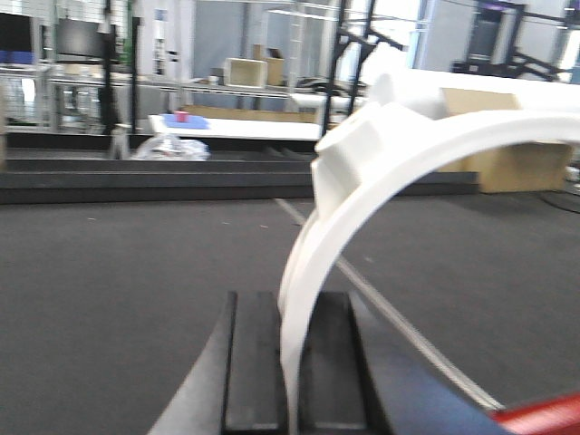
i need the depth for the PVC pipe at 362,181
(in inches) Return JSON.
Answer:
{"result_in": 3.9}
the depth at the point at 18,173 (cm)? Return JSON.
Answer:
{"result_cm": 105.8}
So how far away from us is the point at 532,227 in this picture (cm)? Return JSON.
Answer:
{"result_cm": 126.7}
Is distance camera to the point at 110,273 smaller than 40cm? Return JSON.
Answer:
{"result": false}
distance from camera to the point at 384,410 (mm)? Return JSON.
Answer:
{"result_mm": 69}
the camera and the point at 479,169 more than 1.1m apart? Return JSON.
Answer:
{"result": true}
